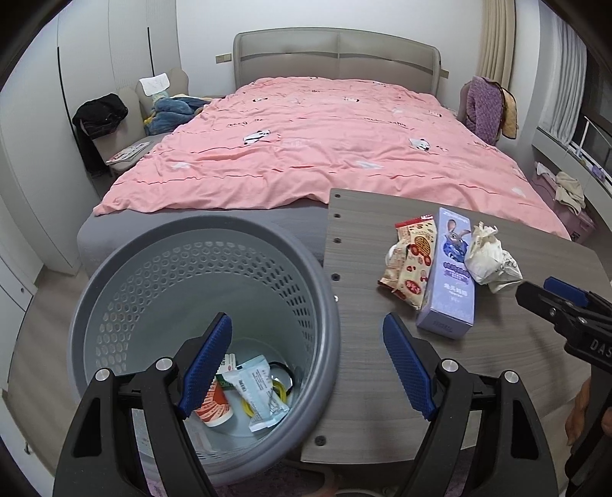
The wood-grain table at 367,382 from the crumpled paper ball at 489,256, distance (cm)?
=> 14.9 cm
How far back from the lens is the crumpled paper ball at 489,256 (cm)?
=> 16.1 cm
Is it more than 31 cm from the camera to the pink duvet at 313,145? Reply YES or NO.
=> YES
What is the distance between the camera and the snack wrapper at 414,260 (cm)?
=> 19.5 cm
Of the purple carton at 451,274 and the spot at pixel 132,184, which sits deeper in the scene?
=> the spot at pixel 132,184
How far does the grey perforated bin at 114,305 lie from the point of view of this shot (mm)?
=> 203 mm
